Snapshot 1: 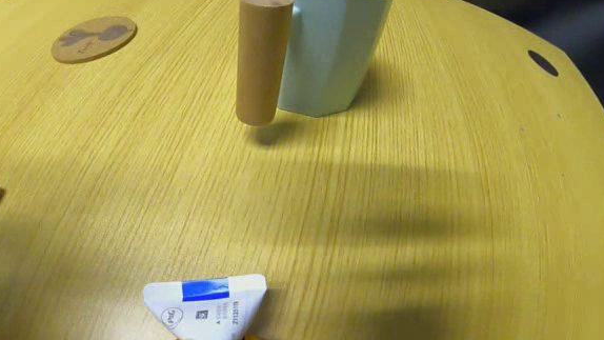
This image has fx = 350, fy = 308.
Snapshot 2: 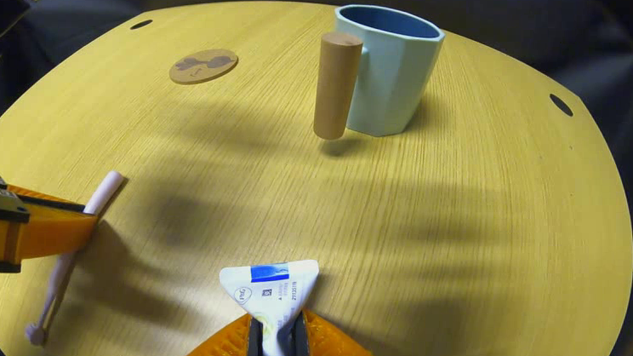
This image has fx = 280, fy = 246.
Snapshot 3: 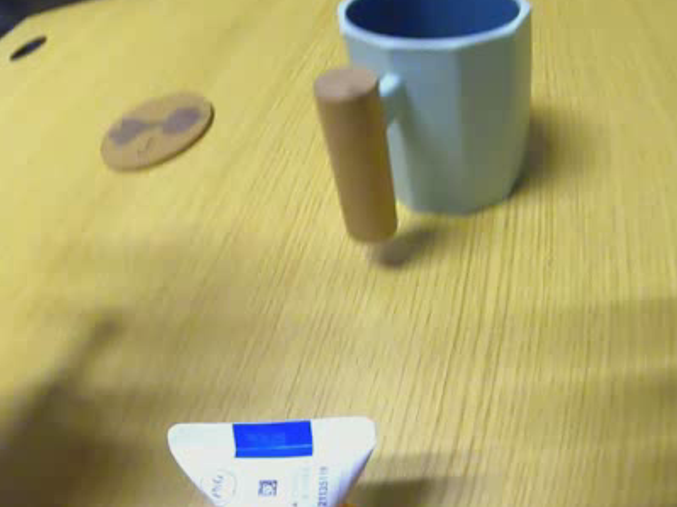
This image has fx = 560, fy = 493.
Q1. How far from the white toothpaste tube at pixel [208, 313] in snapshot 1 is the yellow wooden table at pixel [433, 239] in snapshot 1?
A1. about 134 mm

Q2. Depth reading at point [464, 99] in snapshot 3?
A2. about 186 mm

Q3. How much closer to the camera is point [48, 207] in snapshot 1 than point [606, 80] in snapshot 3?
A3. 146 mm

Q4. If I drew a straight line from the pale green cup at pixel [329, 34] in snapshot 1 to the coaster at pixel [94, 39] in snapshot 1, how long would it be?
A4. about 218 mm

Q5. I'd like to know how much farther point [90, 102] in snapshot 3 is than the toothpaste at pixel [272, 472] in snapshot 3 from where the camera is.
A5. about 269 mm

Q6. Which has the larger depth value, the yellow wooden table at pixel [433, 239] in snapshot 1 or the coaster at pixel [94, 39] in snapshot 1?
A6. the coaster

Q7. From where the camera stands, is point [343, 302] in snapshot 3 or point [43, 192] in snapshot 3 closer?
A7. point [343, 302] in snapshot 3

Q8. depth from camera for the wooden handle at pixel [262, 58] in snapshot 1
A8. about 145 mm

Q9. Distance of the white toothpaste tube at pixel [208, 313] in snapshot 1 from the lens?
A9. about 121 mm

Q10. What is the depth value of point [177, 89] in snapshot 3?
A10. about 370 mm

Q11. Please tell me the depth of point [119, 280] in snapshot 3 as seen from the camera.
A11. about 253 mm

